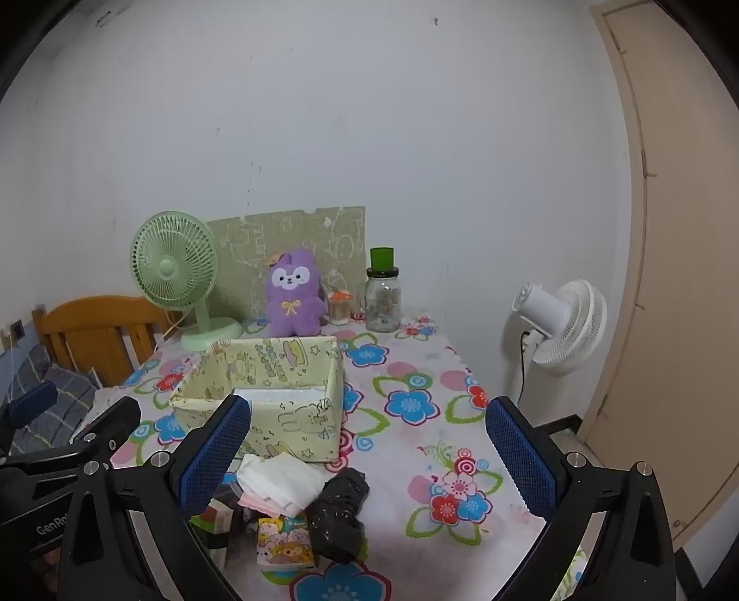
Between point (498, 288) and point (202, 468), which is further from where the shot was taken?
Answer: Point (498, 288).
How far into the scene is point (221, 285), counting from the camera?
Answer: ~0.72 meters.
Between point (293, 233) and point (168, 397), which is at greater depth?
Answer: Point (293, 233).
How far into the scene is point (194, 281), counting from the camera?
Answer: ~0.50 meters.
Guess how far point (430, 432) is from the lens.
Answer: ~0.35 meters.
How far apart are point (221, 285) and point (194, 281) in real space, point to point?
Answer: ~0.22 meters.
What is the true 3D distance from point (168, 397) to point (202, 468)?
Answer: ~0.48 meters.
